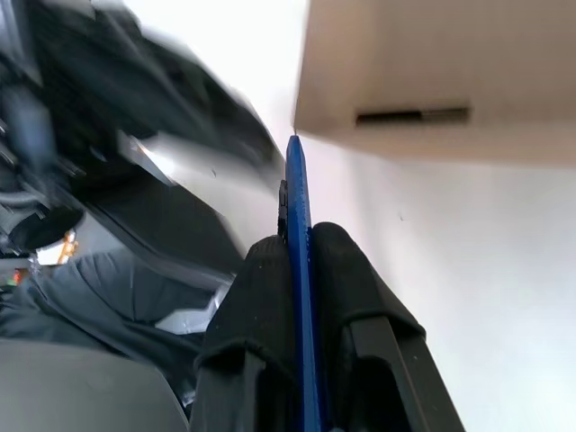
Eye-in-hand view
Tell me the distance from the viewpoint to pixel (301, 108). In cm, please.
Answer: Around 13.1 centimeters.
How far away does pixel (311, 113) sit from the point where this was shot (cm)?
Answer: Around 12.9 centimeters.
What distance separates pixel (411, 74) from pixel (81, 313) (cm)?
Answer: Around 71.3 centimeters.
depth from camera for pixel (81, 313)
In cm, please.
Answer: Around 64.6 centimeters.
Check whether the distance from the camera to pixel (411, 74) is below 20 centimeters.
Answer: Yes.
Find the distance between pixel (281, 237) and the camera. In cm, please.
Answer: Around 8.4 centimeters.
